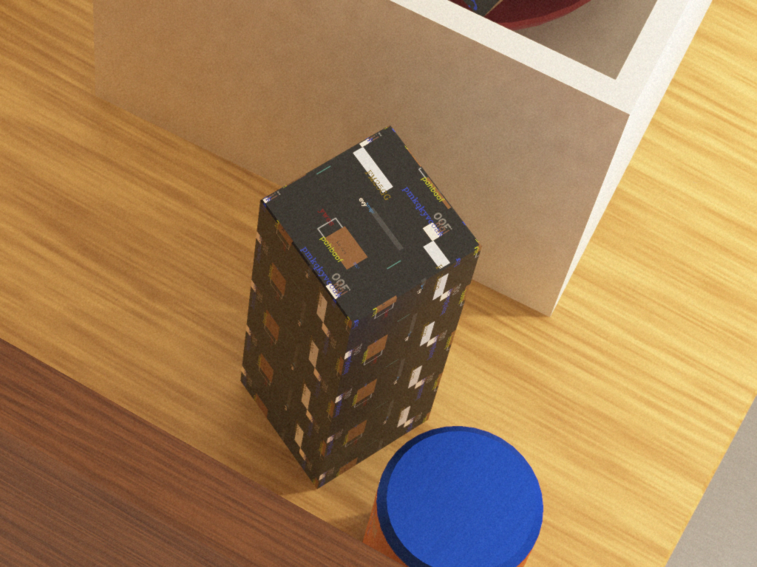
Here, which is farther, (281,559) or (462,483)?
(462,483)

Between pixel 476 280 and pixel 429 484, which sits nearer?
pixel 429 484

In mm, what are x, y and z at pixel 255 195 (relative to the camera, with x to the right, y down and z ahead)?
(-63, -45, 1261)

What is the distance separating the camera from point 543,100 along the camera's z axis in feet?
3.52

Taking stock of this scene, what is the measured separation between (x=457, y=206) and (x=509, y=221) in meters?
0.03

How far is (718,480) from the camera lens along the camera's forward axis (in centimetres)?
222.5

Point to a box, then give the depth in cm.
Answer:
[354, 303], 101.6 cm

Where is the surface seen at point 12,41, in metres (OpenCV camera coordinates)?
(-0.189, -0.125, 1.284)

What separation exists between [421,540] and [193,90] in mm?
273

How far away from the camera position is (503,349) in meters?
1.24

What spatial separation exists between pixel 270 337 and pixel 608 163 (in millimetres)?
173

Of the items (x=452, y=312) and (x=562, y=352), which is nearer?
(x=452, y=312)

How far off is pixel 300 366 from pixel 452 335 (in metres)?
0.07

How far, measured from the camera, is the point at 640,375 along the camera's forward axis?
1.24 metres

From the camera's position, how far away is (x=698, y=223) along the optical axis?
50.31 inches

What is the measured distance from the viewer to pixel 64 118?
126.9cm

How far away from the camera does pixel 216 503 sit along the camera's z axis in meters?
0.60

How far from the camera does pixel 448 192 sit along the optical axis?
1185 millimetres
